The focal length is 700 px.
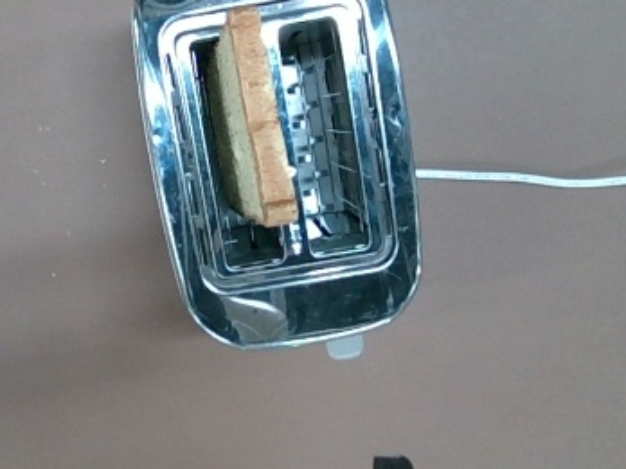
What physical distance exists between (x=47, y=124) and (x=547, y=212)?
0.43 meters

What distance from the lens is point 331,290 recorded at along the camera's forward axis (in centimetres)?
43.1

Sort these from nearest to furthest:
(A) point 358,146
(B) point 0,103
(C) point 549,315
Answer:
(A) point 358,146 < (B) point 0,103 < (C) point 549,315

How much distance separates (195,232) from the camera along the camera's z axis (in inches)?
16.44

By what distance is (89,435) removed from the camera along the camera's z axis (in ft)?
2.01

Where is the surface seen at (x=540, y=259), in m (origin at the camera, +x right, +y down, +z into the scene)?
(0.194, 0.021, 0.635)

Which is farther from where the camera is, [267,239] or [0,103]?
[0,103]

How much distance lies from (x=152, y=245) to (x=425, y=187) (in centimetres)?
24.0

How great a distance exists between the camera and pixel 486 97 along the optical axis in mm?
606

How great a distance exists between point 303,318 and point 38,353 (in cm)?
29.4

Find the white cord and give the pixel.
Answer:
(607, 180)

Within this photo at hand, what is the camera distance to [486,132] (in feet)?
2.00

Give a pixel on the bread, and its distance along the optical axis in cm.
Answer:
(250, 115), 32.6 cm

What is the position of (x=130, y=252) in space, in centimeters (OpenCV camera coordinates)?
(-15.9, 1.6, 59.2)

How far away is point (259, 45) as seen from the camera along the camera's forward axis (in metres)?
0.33

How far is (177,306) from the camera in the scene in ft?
1.98

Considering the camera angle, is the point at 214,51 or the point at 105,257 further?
the point at 105,257

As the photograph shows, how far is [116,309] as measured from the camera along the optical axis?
1.963ft

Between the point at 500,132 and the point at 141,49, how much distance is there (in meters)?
0.34
